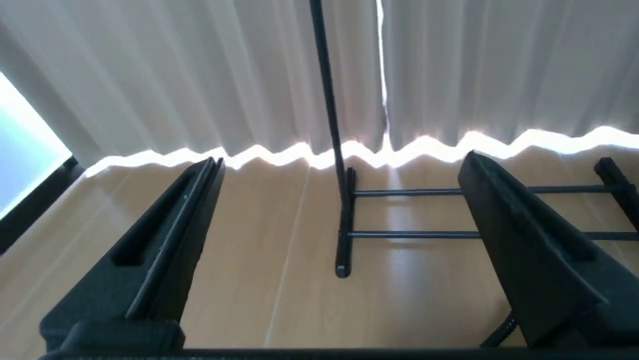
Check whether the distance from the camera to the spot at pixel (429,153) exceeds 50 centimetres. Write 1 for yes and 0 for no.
1

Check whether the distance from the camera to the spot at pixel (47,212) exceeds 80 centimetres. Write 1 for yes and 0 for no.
1

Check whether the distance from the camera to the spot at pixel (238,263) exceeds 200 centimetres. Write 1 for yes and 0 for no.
0

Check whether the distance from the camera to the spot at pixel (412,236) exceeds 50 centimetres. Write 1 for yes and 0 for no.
1

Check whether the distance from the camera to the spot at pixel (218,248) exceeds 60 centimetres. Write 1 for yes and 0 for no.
1

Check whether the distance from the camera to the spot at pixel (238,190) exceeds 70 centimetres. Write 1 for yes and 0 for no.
1

